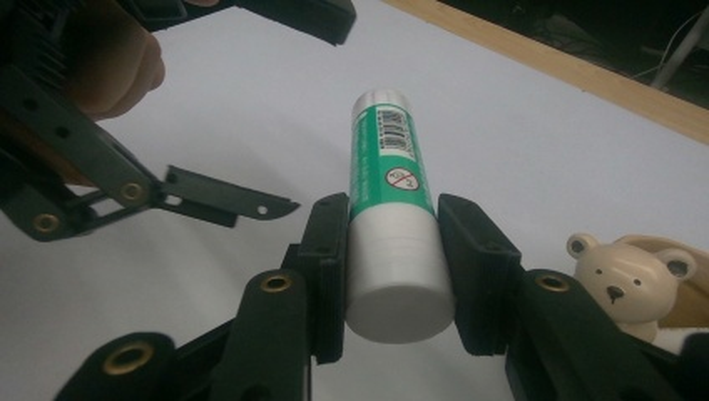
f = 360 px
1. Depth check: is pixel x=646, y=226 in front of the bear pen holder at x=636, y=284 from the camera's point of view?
No.
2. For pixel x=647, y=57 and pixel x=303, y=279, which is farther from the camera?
Pixel x=647, y=57.
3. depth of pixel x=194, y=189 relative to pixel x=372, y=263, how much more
About 3.6 centimetres.
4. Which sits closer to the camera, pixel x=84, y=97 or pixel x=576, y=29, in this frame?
Pixel x=84, y=97.
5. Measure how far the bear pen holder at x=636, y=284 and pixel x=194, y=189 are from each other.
About 14.1 centimetres.
